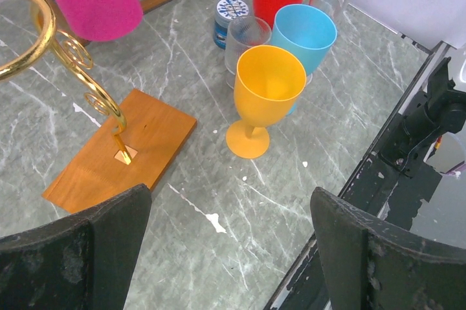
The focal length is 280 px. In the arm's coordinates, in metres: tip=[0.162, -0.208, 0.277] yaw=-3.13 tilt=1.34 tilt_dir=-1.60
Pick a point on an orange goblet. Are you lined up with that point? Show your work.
Orange goblet: pixel (271, 77)
Where the gripper would land if lowered vertically: (209, 251)
Gap right in the image ≈ 0.069 m
Gap up in the image ≈ 0.216 m
Image right, in the arm's axes = (cos(yaw), sin(yaw)) = (cos(-3.13), sin(-3.13)) = (-1.000, -0.012)
Image up, in the arm's axes = (-sin(yaw), cos(yaw)) = (0.012, -1.000)
Move = gap right · image right + gap up · image up = 0.069 · (-1.000, -0.012) + 0.216 · (0.012, -1.000) = (-0.066, -0.217) m
Target = tip + move = (0.162, -0.208) + (-0.066, -0.217) = (0.096, -0.425) m
Distance to move = √((-0.066)² + (-0.217)²) = 0.227 m
Lined up (within 0.02 m)? 0.227 ≥ 0.02, so no
